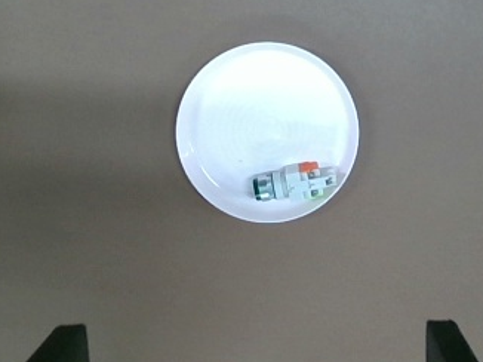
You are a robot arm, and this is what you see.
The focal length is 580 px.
### Not the length, the width: how wide is the white plate at (267, 107)? A rough figure will do.
184 millimeters.

